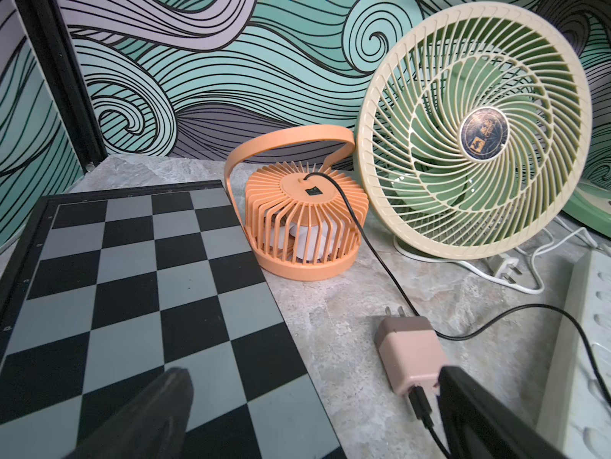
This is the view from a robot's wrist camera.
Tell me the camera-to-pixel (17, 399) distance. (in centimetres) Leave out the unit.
12.3

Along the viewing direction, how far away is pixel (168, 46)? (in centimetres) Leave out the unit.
37.7

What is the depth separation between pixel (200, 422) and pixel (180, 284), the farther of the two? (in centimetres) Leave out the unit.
6.0

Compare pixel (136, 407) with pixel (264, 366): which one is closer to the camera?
pixel (136, 407)

